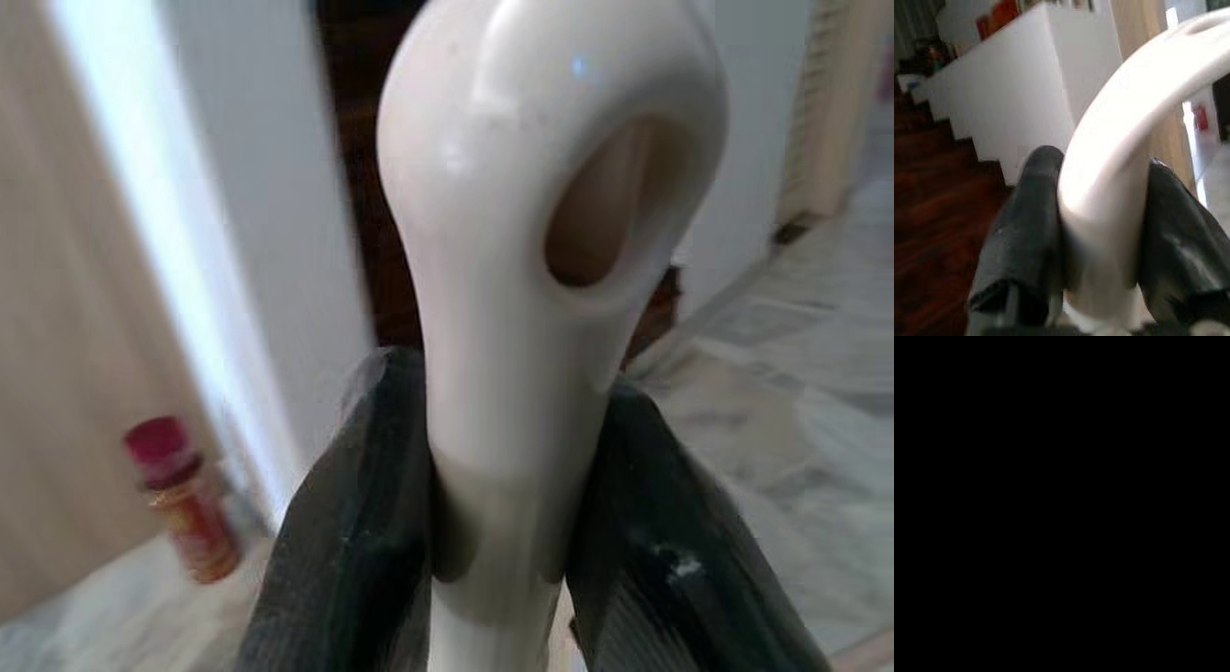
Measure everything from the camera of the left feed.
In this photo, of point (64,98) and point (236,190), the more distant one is point (64,98).
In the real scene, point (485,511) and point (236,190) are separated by 60 centimetres, point to point.
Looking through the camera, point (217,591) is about 97 centimetres away.
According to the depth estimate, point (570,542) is 8 centimetres from the camera.
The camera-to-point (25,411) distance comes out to 88 centimetres.
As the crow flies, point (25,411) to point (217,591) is 42 centimetres.
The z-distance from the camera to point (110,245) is 89 centimetres.
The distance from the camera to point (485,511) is 7 centimetres.
